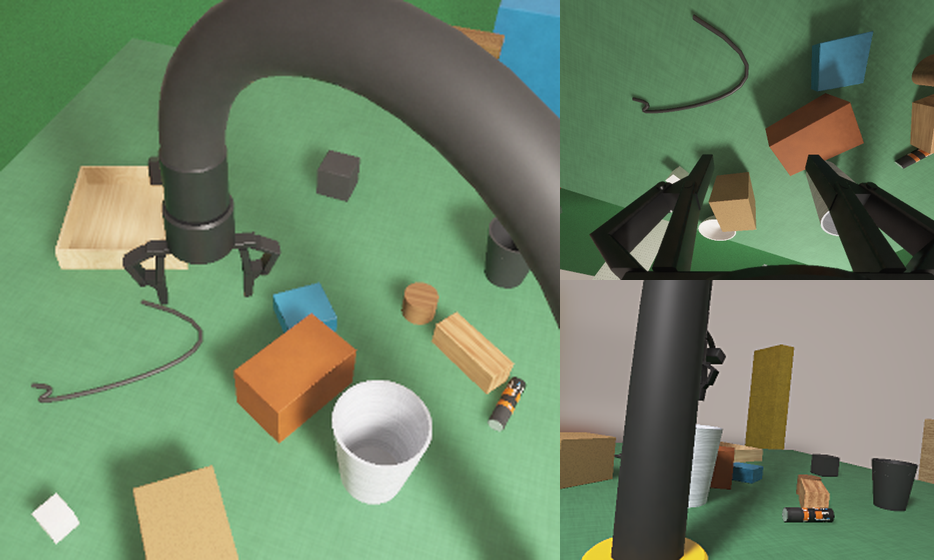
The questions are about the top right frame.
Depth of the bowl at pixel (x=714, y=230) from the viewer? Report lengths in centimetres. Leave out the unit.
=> 40.5
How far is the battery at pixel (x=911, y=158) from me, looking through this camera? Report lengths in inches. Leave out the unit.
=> 10.2
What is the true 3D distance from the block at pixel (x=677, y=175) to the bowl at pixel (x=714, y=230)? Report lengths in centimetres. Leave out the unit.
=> 23.3
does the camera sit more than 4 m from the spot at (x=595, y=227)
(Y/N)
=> N
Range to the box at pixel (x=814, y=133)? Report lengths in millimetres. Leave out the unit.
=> 186
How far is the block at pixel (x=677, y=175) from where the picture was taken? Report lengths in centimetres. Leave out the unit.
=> 28.6
